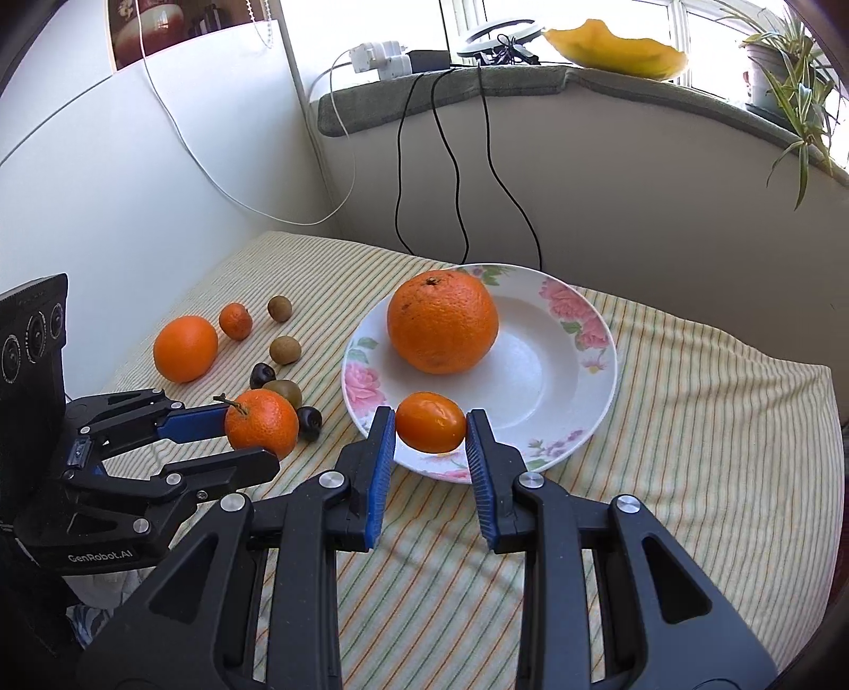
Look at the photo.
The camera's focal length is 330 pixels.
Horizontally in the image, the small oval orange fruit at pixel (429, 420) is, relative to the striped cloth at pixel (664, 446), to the left.
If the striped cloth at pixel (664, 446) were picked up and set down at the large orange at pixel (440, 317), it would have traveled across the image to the left.
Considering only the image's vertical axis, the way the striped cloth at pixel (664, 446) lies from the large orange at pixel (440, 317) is down.
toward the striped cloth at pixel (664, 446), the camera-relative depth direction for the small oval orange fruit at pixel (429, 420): farther
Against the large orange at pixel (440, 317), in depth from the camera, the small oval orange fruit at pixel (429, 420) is closer.
